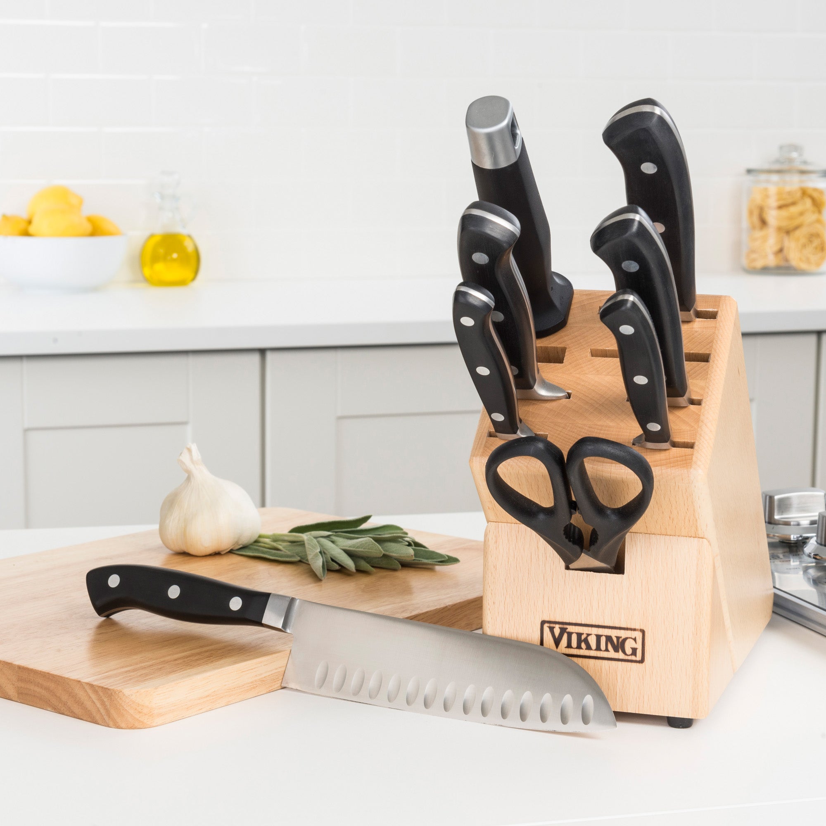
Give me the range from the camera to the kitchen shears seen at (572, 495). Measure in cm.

81.9 centimeters.

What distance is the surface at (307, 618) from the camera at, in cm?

86.9 centimeters.

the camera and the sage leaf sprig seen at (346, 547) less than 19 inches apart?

Nope.

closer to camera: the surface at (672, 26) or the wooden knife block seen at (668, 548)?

The wooden knife block seen at (668, 548).

